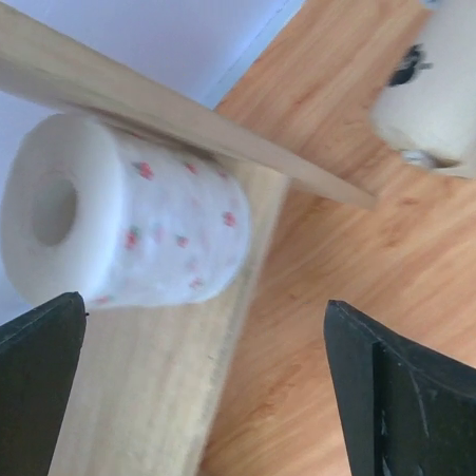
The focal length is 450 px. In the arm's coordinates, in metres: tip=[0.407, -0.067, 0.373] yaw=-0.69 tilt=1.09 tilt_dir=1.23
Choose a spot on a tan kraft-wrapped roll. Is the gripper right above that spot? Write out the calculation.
Tan kraft-wrapped roll: at (462, 87)
Going straight down, the gripper lands at: (421, 298)
Offset right in the picture ≈ 0.058 m
Offset up in the picture ≈ 0.162 m
Picture right, in the arm's axes = (cos(yaw), sin(yaw)) = (cos(-0.69), sin(-0.69)) = (0.771, -0.637)
Picture up, in the arm's axes = (-sin(yaw), cos(yaw)) = (0.637, 0.771)
Move = offset right × picture right + offset up × picture up = 0.058 × (0.771, -0.637) + 0.162 × (0.637, 0.771) = (0.148, 0.088) m
Goal = tip + move = (0.407, -0.067) + (0.148, 0.088) = (0.555, 0.021) m
Distance to move = √(0.148² + 0.088²) = 0.172 m
Lined up (within 0.02 m)? 0.172 ≥ 0.02, so no
